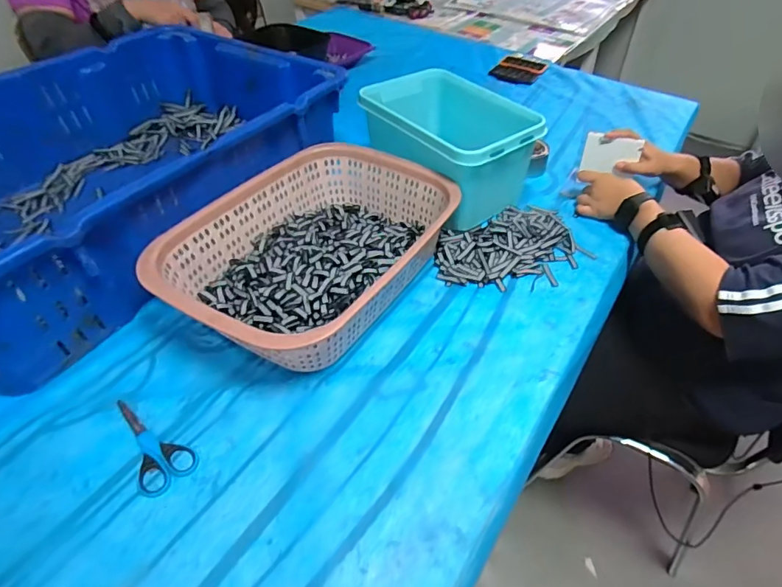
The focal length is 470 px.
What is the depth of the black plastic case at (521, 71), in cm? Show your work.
Opposite edges: (488, 74), (547, 65)
Physical size ~ 15.6 cm
Apparent size = sqrt((547 - 488)**2 + (74 - 65)**2) = 60 px
Depth = focal length * physical size / apparent size = 470 * 15.6 / 60 = 122.2 cm
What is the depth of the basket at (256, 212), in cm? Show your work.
Opposite edges: (389, 155), (221, 335)
Physical size ~ 32.9 cm
Apparent size = sqrt((389 - 221)**2 + (335 - 155)**2) = 246 px
Depth = focal length * physical size / apparent size = 470 * 32.9 / 246 = 62.9 cm
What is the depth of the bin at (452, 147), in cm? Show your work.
Opposite edges: (358, 98), (527, 177)
Physical size ~ 31.2 cm
Apparent size = sqrt((527 - 358)**2 + (177 - 98)**2) = 187 px
Depth = focal length * physical size / apparent size = 470 * 31.2 / 187 = 78.4 cm
